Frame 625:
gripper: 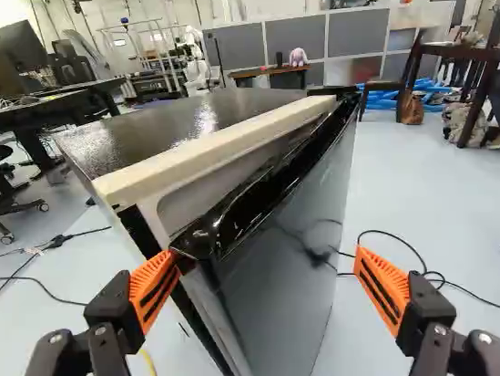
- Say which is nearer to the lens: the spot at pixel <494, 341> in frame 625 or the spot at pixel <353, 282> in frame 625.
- The spot at pixel <494, 341> in frame 625.
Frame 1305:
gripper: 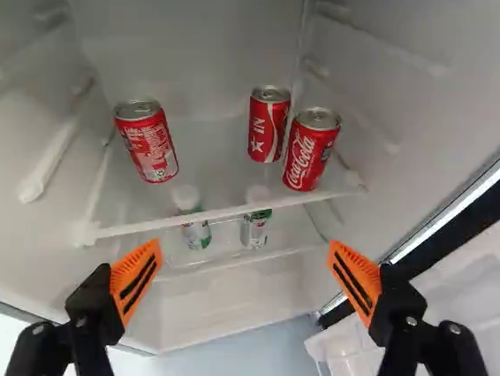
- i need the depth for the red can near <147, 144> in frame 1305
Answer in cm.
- 26 centimeters.
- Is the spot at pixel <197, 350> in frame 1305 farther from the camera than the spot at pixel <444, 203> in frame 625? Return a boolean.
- False
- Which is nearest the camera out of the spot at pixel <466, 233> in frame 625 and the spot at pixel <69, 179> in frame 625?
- The spot at pixel <466, 233> in frame 625.
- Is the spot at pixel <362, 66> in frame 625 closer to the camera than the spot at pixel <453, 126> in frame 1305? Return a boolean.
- False
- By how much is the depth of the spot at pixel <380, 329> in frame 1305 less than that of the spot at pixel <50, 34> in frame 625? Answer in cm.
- 511 centimeters.
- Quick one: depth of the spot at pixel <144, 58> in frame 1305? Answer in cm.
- 37 centimeters.
